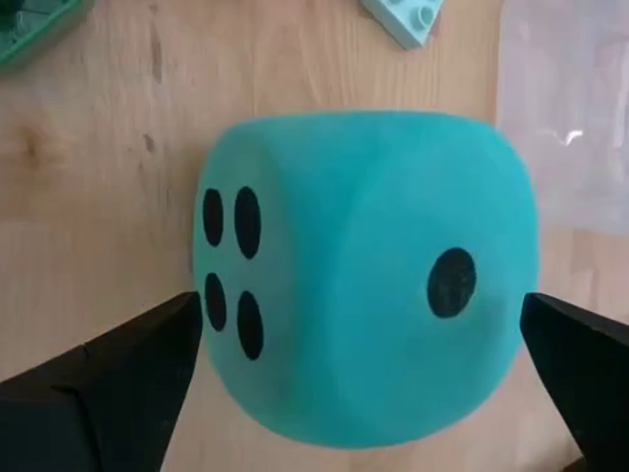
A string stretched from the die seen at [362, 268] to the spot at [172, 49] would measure 103 mm.
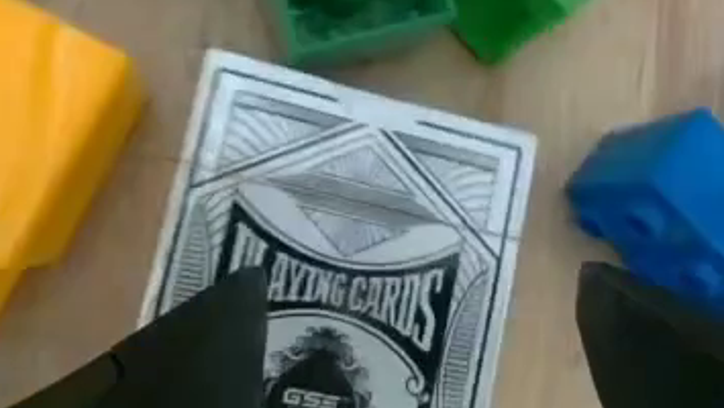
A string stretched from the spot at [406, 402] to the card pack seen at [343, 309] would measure 21 mm.
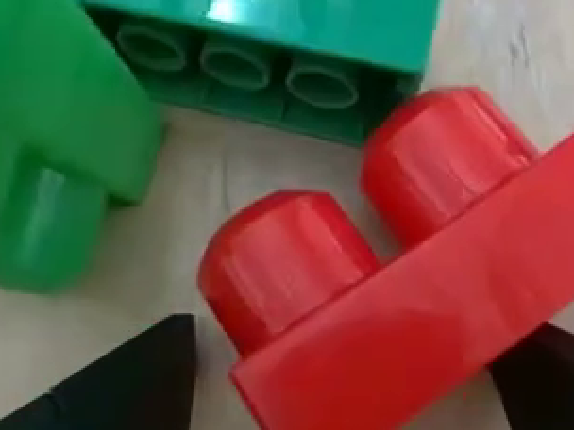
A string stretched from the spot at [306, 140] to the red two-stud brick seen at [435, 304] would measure 52 mm.
